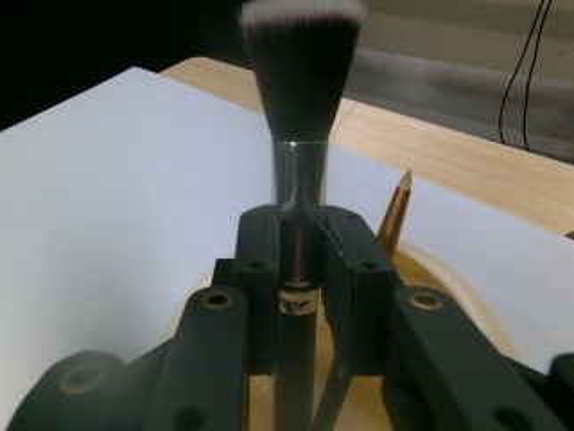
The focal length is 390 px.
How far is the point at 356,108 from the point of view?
0.417 m

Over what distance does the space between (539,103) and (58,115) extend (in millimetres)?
1538

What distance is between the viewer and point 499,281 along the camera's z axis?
0.224 m

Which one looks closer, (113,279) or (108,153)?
(113,279)

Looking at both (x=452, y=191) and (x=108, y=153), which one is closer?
(x=452, y=191)

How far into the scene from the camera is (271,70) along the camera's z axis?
0.086 meters

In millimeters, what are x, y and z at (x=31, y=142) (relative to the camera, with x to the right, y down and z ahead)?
(-278, -79, 404)

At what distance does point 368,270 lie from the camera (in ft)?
0.248

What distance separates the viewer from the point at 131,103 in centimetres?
44.3

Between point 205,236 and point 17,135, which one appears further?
point 17,135

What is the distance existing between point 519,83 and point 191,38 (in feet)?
3.241

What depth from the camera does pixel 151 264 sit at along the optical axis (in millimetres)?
260

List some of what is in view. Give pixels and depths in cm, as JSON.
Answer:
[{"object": "makeup brush", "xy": [300, 108], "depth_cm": 8.6}, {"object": "pencil", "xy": [395, 211], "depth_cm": 10.3}]

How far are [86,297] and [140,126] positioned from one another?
21.6 centimetres

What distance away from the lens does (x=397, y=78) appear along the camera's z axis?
70.01 inches

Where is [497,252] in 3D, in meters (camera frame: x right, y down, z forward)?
(0.125, 0.022, 0.239)

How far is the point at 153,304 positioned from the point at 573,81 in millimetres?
1357

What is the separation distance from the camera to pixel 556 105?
1.392 m
